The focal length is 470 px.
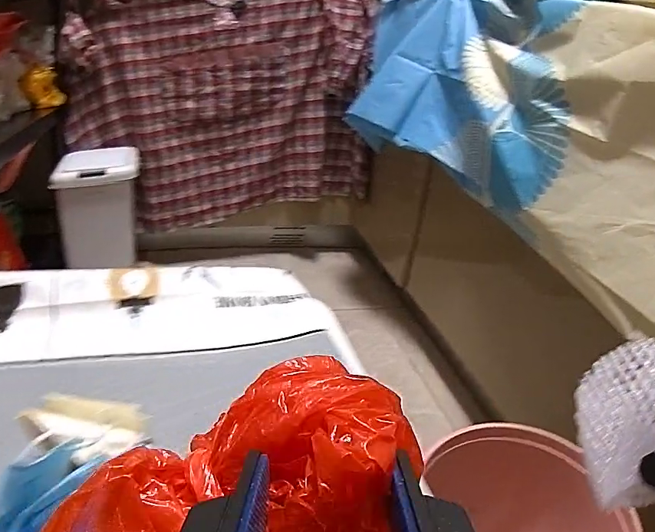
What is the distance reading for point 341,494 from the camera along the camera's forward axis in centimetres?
10.2

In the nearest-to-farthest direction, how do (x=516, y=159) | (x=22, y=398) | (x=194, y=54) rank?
(x=22, y=398) → (x=516, y=159) → (x=194, y=54)

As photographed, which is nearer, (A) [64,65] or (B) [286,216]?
(A) [64,65]

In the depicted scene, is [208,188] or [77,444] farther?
[208,188]

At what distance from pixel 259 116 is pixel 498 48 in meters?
0.673

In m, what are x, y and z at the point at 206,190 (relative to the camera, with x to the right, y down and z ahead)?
(-0.316, -0.206, 1.216)

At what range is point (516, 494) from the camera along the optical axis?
47.0cm

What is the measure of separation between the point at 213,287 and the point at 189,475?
0.426 meters

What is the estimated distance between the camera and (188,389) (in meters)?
0.405

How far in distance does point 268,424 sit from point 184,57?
1.146 meters

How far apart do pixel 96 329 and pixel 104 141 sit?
2.624 feet

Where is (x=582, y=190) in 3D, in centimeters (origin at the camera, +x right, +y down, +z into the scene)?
(30.4, -10.1, 50.7)

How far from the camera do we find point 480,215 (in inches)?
31.83

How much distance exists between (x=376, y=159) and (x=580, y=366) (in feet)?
2.674

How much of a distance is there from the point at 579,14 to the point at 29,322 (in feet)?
2.473

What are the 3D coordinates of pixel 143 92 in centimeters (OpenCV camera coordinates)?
(-44.8, -44.6, 105.9)

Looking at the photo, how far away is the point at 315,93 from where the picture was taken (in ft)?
3.898

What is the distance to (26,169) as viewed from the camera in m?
0.976

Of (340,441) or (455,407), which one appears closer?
(340,441)

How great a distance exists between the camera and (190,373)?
425mm

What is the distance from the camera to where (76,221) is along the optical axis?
93.9 centimetres

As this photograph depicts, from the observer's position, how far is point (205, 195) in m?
1.221

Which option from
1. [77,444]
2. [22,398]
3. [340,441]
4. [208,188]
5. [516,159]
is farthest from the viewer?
[208,188]
